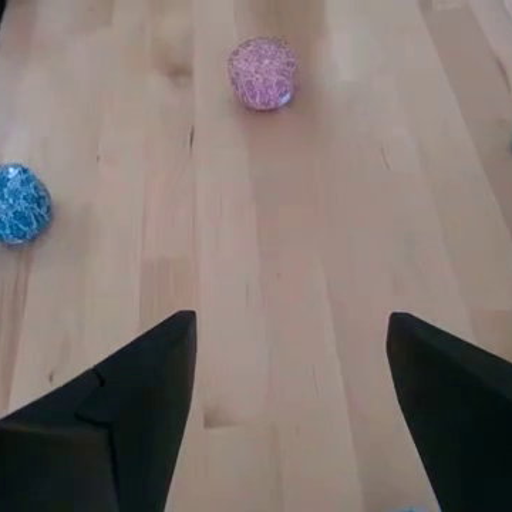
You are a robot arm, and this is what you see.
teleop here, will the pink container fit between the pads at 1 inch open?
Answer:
No.
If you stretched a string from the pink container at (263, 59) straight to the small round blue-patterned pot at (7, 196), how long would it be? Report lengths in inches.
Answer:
9.5 inches.
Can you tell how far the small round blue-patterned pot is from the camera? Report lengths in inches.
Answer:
14.3 inches.
